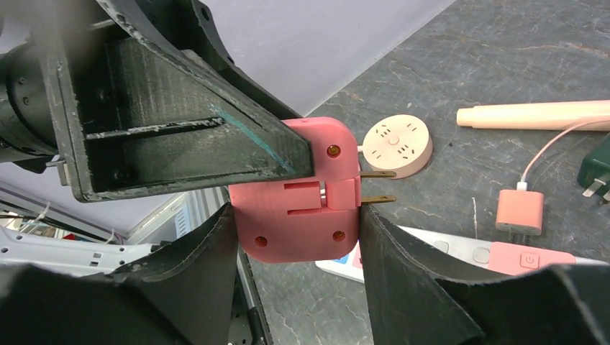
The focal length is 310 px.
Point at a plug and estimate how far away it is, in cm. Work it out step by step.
Position in the image: (298, 219)
Edge pixels: (253, 258), (356, 141)
Size in the image = √((356 - 253)² + (258 - 141)²) = 156 px
Real size ≈ 7.0 cm
Depth = focal length · real size / size in the image = 310 · 7.0 / 156 = 13.9 cm
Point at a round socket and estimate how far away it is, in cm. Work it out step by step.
Position in the image: (397, 145)
Edge pixels: (367, 162), (428, 131)
Size in the image = √((428 - 367)² + (162 - 131)²) = 68 px
Real size ≈ 9.7 cm
Depth = focal length · real size / size in the image = 310 · 9.7 / 68 = 44.2 cm
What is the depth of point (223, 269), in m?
0.107
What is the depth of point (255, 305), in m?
0.472
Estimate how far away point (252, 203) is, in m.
0.134
